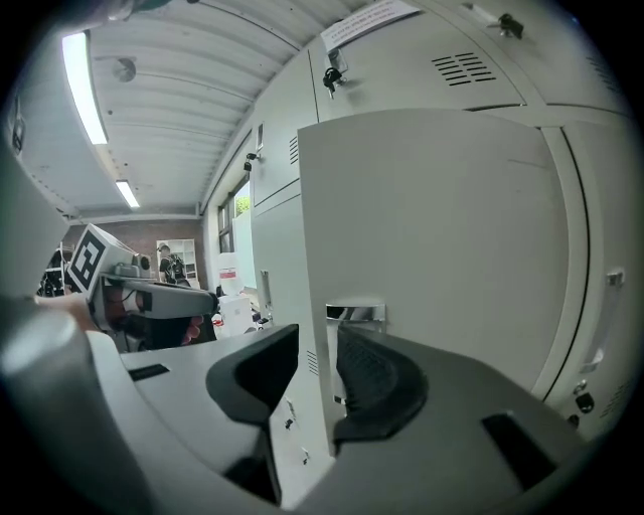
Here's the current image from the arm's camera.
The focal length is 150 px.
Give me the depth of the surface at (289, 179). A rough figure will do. 0.29 m or so.
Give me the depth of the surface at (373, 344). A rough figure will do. 0.07 m or so.
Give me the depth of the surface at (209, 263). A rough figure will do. 3.20 m or so.
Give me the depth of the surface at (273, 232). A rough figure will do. 0.34 m or so.
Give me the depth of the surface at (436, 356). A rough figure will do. 0.05 m or so.
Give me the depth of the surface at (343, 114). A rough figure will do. 0.18 m or so.
